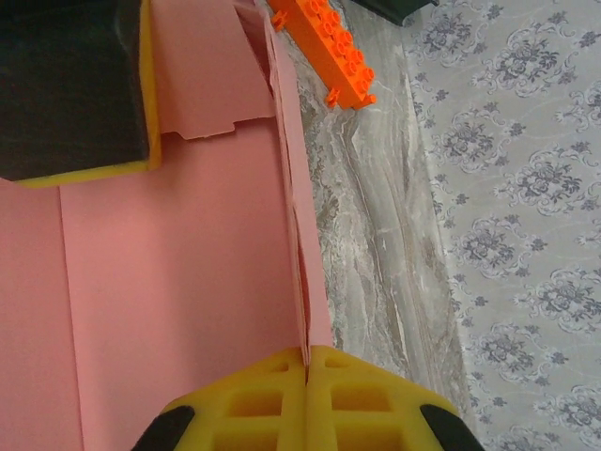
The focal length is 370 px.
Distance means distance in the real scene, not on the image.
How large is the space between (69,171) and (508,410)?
47.5 cm

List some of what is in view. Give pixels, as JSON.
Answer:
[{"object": "raised wall", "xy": [293, 188]}]

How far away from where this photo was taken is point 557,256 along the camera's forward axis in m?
0.348

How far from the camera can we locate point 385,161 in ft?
1.063

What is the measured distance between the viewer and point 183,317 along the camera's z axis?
0.126 m

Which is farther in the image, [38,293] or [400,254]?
[400,254]

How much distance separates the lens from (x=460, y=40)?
375 mm

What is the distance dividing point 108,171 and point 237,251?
0.153 ft

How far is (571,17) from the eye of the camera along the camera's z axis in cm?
31.4

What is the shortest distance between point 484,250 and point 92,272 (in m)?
0.378

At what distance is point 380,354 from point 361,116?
0.193m

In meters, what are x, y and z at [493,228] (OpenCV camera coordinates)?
(0.202, 0.003, 0.384)

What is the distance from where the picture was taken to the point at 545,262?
35.7 centimetres

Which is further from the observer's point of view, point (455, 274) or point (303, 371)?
point (455, 274)

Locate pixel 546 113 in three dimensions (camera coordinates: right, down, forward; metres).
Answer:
(0.227, -0.104, 0.337)

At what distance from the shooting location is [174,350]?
125mm

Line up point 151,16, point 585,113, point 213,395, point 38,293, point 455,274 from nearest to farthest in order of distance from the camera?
1. point 213,395
2. point 151,16
3. point 38,293
4. point 585,113
5. point 455,274

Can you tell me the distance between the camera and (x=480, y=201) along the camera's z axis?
38.9 centimetres
